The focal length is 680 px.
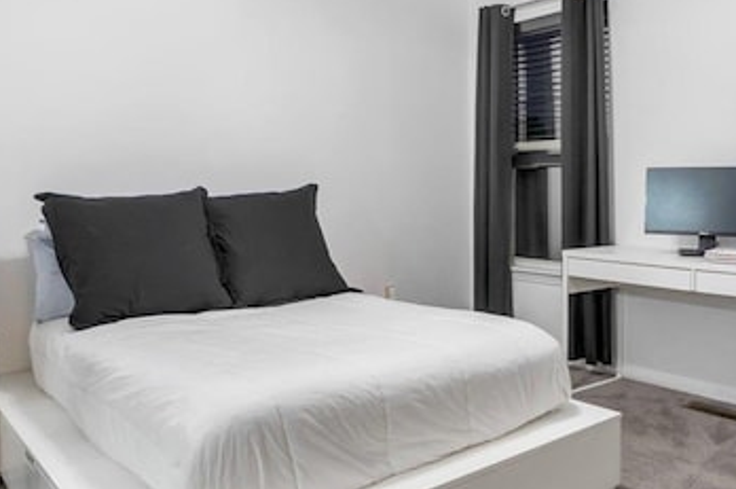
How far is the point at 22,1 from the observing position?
295 cm

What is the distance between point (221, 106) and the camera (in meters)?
3.54

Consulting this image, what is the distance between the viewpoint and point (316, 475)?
5.59ft

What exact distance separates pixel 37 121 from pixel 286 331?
5.13 ft

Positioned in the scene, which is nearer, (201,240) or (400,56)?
(201,240)

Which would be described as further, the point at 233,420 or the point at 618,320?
the point at 618,320

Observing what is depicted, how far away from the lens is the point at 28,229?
305 centimetres

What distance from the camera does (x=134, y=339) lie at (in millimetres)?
2308

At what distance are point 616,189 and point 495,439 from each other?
2134mm

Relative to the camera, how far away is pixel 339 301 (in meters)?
2.95

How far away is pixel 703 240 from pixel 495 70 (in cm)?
170

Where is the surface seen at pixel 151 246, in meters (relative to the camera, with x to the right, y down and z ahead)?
(-0.84, 0.00, 2.76)

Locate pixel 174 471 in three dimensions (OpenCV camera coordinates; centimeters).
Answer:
(-42, 50, 161)

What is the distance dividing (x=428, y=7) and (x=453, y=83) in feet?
1.73

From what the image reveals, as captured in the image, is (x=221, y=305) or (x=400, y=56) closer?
(x=221, y=305)

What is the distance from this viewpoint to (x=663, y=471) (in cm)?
250

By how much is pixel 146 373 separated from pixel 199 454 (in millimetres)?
444

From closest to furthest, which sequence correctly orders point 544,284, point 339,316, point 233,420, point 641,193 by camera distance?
point 233,420, point 339,316, point 641,193, point 544,284

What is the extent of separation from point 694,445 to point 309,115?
250 cm

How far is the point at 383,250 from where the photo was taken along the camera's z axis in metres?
4.18

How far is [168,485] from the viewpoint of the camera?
162 centimetres

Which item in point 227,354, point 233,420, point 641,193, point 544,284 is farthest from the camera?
point 544,284

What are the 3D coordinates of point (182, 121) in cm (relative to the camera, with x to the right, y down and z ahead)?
(-91, -62, 343)
